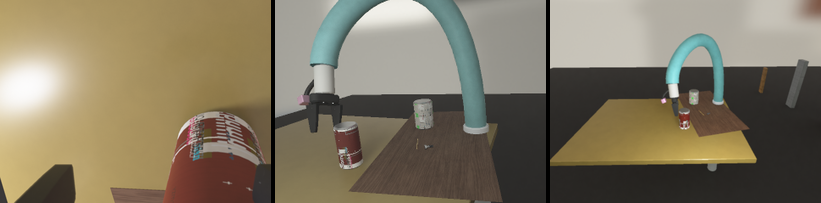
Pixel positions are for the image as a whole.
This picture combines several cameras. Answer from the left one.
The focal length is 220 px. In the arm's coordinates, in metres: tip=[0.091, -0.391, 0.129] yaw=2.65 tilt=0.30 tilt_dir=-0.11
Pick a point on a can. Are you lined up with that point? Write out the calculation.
Can: at (214, 161)
Going straight down, the gripper lands at: (186, 91)
Gap right in the picture ≈ 0.023 m
Gap up in the picture ≈ -0.013 m
Picture right, in the arm's axes = (cos(yaw), sin(yaw)) = (cos(2.65), sin(2.65)) = (-0.882, 0.472)
Picture up, in the arm's axes = (-sin(yaw), cos(yaw)) = (-0.472, -0.882)
Move = gap right * picture right + gap up * picture up = 0.023 * (-0.882, 0.472) + (-0.013) * (-0.472, -0.882) = (-0.014, 0.022) m
New position = tip + move = (0.091, -0.391) + (-0.014, 0.022) = (0.077, -0.369) m
Length of the move = sqrt((-0.014)^2 + 0.022^2) = 0.026 m
Lined up (within 0.02 m)? 0.026 >= 0.02, so no
